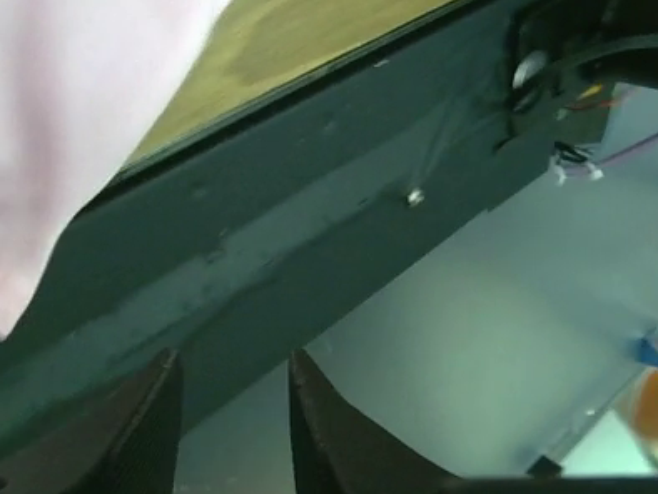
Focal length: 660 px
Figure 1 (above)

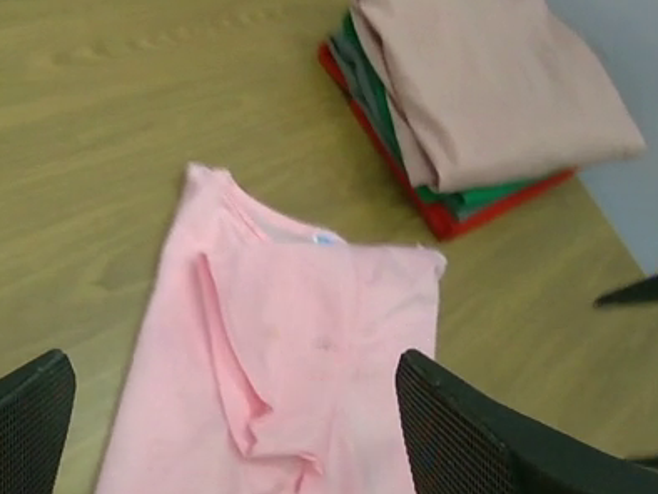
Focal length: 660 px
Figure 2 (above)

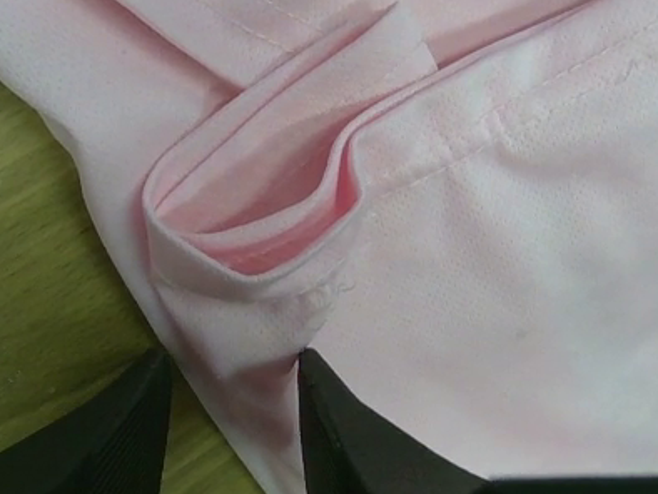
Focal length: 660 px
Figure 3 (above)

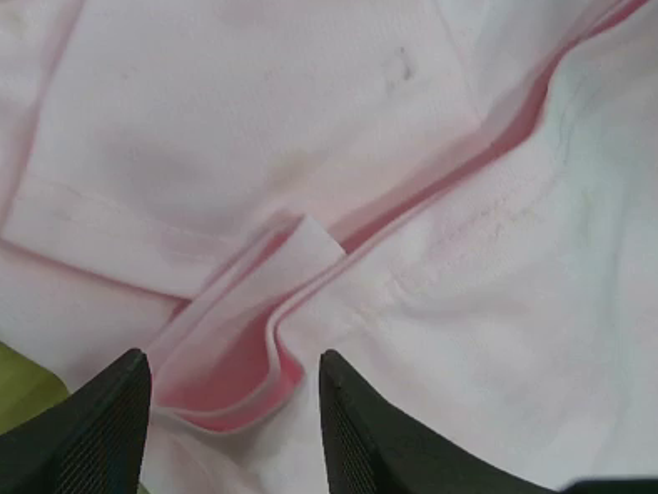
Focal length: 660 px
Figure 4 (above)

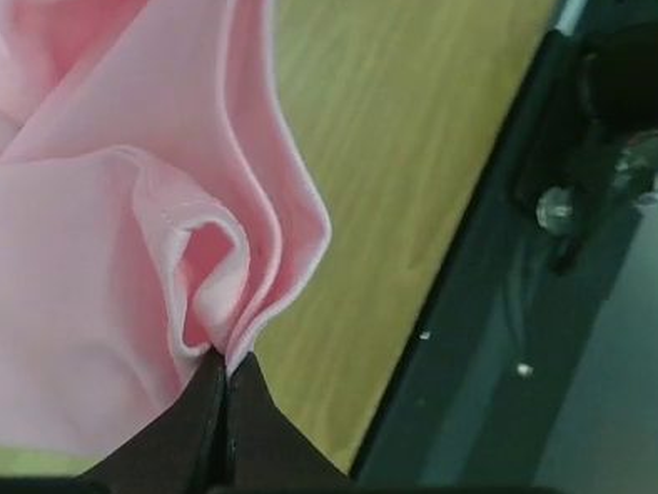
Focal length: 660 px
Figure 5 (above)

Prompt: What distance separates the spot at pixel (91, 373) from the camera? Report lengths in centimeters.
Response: 15.6 cm

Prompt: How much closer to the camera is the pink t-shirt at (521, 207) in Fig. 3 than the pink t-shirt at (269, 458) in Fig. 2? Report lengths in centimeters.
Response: 26.0 cm

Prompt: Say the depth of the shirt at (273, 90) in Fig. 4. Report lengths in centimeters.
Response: 17.2 cm

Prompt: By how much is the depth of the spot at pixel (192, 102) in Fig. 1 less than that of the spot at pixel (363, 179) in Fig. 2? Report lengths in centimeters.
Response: 35.7 cm

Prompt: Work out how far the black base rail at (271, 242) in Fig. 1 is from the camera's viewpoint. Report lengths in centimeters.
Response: 28.4 cm

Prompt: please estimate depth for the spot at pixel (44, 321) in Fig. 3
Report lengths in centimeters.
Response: 13.8 cm

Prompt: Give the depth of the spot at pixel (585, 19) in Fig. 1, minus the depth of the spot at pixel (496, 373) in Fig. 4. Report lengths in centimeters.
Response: 18.0 cm

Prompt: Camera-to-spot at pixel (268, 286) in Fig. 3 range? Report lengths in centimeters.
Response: 13.0 cm

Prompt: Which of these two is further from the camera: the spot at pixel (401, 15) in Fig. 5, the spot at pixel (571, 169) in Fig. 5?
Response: the spot at pixel (571, 169) in Fig. 5

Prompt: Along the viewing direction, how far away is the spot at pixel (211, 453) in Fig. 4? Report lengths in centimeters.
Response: 17.6 cm

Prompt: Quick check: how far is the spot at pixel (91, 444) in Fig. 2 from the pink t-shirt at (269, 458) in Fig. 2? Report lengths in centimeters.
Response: 11.7 cm

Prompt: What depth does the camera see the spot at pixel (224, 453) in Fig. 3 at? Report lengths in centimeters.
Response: 16.5 cm

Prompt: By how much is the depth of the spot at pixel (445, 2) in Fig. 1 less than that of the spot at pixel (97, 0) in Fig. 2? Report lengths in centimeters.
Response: 20.8 cm

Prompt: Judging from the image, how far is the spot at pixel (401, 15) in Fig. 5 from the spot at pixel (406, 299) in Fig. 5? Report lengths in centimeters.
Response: 14.9 cm

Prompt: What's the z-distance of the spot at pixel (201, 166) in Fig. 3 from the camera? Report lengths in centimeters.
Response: 13.6 cm

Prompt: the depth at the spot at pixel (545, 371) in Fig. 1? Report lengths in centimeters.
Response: 60.3 cm

